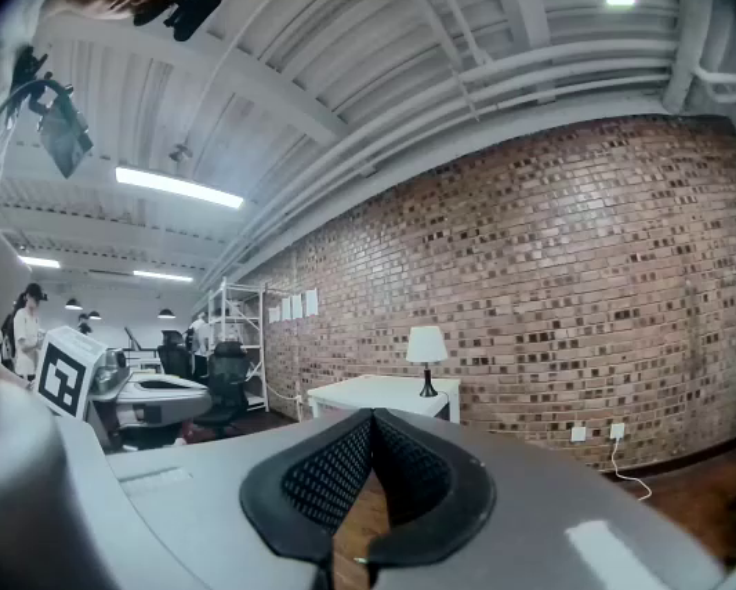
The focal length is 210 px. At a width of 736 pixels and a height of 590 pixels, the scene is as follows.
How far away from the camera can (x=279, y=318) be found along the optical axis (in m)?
2.715

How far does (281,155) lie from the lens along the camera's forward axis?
6.364 feet

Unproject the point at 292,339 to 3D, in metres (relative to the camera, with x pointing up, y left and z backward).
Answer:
(-0.548, 0.954, -2.489)

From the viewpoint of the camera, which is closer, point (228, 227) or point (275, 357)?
point (275, 357)

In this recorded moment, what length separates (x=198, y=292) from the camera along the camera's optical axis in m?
4.888

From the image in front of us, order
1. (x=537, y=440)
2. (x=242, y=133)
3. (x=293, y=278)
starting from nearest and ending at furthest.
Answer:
(x=537, y=440)
(x=242, y=133)
(x=293, y=278)

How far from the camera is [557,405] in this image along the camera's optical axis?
0.862 meters

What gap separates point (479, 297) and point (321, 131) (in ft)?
5.795

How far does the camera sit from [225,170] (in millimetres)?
1964

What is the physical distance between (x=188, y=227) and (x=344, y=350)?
3.401 metres

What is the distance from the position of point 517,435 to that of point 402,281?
4.446 feet

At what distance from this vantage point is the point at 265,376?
2.869 m

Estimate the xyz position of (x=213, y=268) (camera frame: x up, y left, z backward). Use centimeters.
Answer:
(57.0, 317.5, -372.7)

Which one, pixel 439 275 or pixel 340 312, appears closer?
pixel 439 275

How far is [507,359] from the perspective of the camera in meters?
1.096

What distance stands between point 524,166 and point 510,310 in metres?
1.012

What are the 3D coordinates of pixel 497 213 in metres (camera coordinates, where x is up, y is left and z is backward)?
(0.559, -0.869, -1.224)

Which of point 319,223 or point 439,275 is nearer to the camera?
point 439,275

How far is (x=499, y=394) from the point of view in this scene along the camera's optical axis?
3.573 feet

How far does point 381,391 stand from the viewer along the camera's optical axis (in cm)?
117.3

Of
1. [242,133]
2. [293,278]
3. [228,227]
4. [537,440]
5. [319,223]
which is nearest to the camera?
[537,440]

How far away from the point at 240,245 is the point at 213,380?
2202mm

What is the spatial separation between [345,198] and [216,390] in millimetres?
2426
